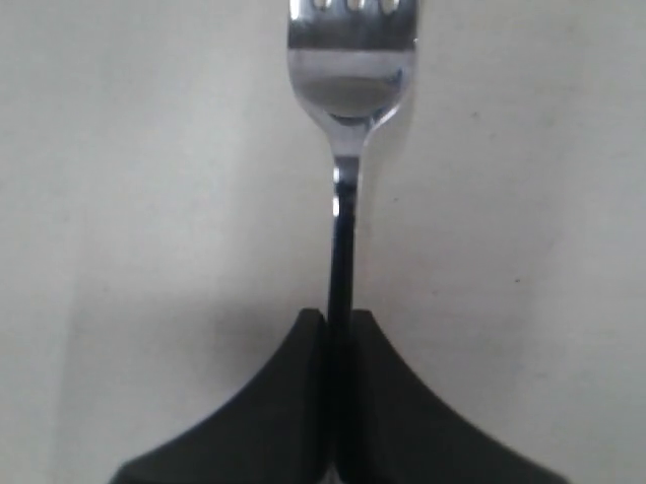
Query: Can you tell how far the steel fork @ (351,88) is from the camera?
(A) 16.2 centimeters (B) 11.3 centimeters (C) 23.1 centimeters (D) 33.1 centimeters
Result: B
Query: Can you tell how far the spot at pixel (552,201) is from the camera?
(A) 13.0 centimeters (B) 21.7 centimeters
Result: A
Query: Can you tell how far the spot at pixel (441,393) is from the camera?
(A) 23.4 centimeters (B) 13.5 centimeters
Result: B
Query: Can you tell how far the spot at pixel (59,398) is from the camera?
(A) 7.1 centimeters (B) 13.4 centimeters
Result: B
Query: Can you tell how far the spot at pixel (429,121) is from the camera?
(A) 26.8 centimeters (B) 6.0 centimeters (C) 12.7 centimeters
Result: C
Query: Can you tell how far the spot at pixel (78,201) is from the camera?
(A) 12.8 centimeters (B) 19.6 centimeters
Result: A
